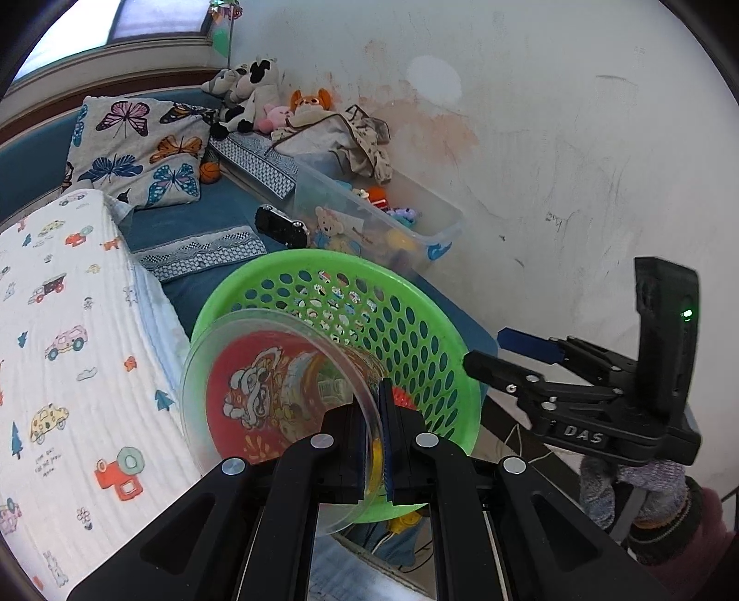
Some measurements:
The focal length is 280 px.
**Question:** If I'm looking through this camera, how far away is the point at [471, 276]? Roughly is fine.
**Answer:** 33 inches

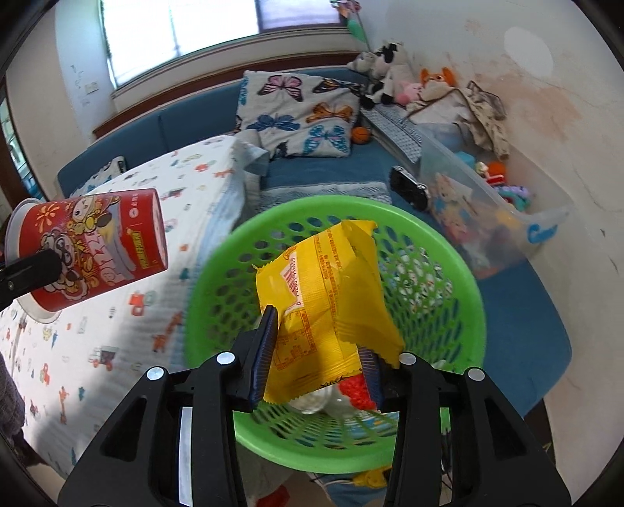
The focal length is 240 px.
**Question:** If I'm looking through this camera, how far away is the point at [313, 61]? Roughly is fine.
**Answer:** 45 inches

